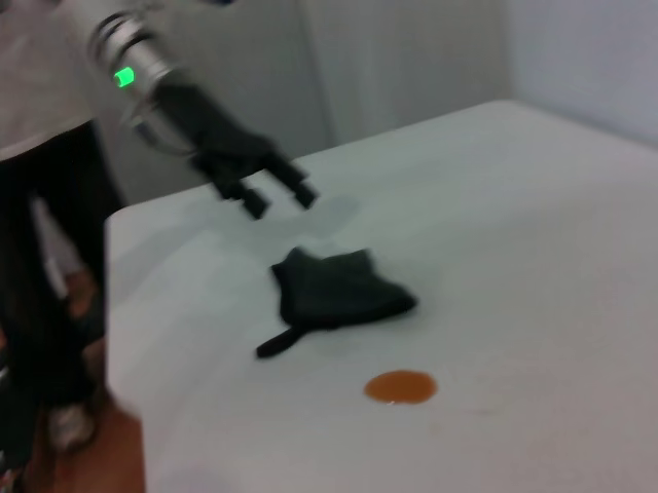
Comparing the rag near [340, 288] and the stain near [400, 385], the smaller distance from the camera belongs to the stain.
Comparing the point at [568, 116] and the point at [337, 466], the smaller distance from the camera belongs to the point at [337, 466].
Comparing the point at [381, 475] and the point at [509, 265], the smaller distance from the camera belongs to the point at [381, 475].
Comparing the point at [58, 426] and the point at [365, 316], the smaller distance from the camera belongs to the point at [365, 316].
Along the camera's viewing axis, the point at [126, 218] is 772 mm out.
